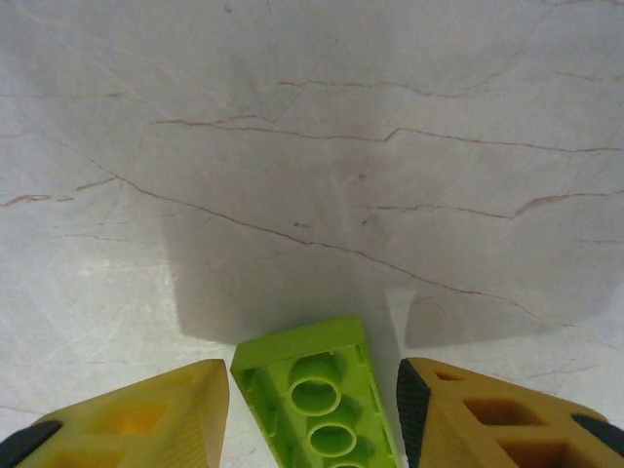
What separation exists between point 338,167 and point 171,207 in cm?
3.9

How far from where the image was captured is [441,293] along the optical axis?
9.5 cm

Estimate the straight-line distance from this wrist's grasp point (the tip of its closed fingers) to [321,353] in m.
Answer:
0.006

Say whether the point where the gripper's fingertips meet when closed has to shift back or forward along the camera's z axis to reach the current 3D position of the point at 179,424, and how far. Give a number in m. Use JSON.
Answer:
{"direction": "back", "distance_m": 0.030}

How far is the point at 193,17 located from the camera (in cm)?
7.1

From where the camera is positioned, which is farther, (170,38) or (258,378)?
(258,378)

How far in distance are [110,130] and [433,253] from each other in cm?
7.7

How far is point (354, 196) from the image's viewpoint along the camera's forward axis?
0.280 ft

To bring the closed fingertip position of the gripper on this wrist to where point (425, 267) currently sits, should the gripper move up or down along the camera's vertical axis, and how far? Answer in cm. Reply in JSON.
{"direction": "up", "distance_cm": 2.7}

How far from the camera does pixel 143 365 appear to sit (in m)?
0.106

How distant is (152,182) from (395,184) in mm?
54

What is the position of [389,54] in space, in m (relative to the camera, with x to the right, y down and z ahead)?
(0.016, -0.035, 0.074)

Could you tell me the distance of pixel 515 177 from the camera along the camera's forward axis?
0.083m

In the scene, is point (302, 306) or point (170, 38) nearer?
point (170, 38)

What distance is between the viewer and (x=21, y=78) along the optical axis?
7.6cm

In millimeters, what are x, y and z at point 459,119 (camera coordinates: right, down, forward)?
(31, -24, 78)

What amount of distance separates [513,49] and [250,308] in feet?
0.265

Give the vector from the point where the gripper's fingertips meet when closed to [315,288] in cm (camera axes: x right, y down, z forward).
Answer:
(0.0, -2.2, 0.2)

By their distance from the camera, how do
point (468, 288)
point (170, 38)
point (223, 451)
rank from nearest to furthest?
point (170, 38) < point (468, 288) < point (223, 451)

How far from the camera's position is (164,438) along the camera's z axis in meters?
0.058

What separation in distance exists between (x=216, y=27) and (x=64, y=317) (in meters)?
0.082

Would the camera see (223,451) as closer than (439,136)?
No

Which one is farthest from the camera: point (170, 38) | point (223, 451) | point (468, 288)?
point (223, 451)

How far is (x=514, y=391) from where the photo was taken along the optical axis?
0.071 m

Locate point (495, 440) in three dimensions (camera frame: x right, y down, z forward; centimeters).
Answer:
(2.8, 3.1, 5.7)

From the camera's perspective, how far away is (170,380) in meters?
0.078

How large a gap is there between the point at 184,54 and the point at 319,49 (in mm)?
26
